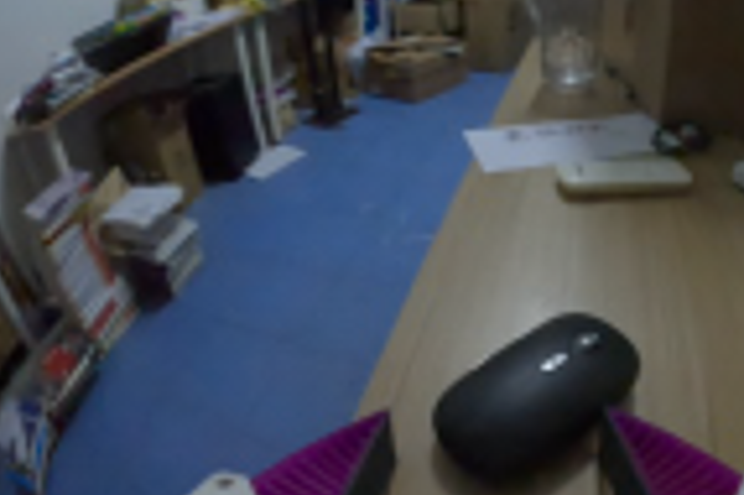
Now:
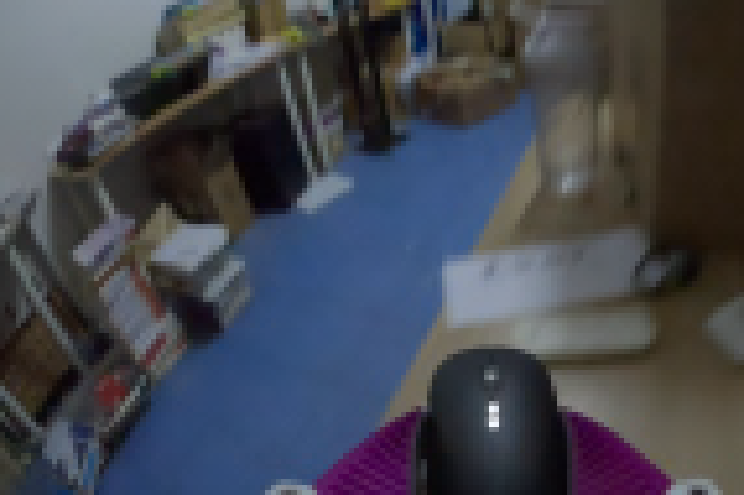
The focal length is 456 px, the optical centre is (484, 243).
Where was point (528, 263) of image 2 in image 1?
[549, 131]
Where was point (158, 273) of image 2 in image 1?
[109, 235]
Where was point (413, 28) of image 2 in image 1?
[366, 6]
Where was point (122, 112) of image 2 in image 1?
[83, 65]
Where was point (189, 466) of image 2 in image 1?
[143, 437]
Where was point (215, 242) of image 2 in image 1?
[169, 200]
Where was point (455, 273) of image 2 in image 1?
[476, 139]
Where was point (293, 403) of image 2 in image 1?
[252, 364]
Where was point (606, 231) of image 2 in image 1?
[615, 115]
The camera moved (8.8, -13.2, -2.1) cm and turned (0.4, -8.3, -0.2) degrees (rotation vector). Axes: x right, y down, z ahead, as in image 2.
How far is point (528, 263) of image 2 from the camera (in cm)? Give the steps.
Same point in image 1: (549, 131)
Lens distortion: small
Without the rotation = (549, 131) rotated by (-0.4, 8.3, 0.2) degrees = (619, 131)
Parallax in y = 131 − 263 = -132 px
Pixels from centre = 131 − 243 = -112 px
Depth = (focal length × move down − pixels from centre × move ahead) ÷ parallax = (456 × (-13.2) − (-112) × (-2.1)) ÷ (-132) = (-6019.2 − 235.2) ÷ (-132) = -6254.4 ÷ (-132) = 47.4 cm
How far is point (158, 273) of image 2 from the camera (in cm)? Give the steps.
Same point in image 1: (109, 235)
Lens distortion: too large to triangulate
Depth ≈ 135.2 cm
